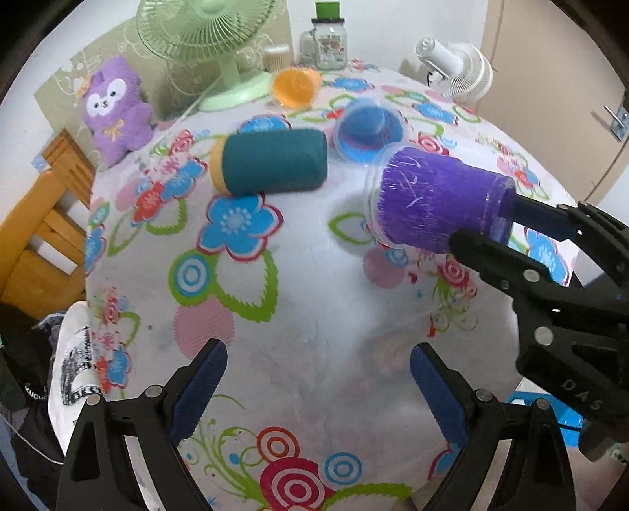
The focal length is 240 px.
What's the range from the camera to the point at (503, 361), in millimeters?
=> About 151 millimeters from the camera.
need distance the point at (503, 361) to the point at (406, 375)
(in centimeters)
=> I'd say 9.4 centimeters.
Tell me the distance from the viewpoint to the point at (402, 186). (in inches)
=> 4.8 inches.
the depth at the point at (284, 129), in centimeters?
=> The camera is 20.8 centimeters from the point at (284, 129).
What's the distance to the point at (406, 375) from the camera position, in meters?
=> It's about 0.157 meters away.
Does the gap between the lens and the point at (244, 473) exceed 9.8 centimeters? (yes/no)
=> yes
